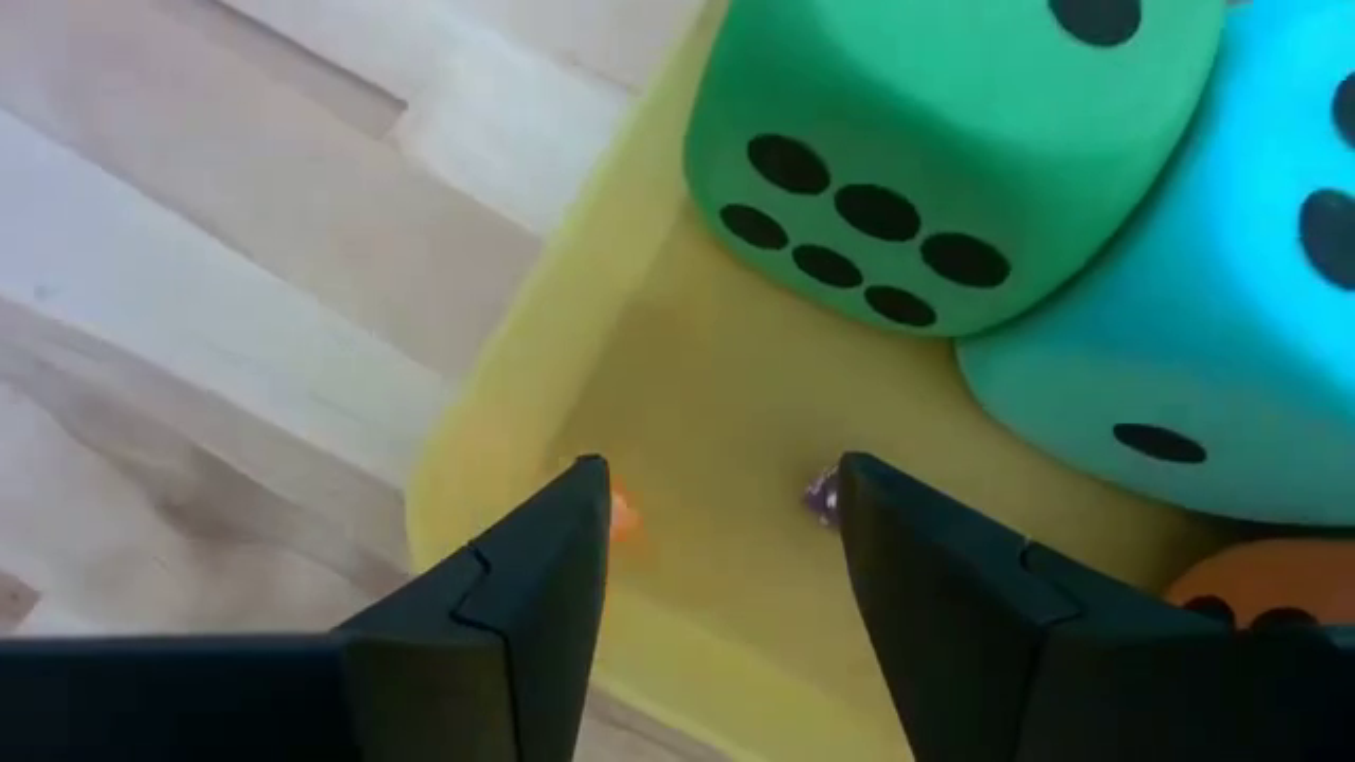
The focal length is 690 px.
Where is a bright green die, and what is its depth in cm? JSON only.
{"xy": [930, 106], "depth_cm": 10.8}
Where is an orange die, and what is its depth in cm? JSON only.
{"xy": [1275, 597], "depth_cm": 14.6}
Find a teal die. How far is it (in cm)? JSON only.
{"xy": [1186, 337], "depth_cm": 11.7}
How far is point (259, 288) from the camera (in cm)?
17.1
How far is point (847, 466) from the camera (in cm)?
10.3
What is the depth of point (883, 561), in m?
0.09
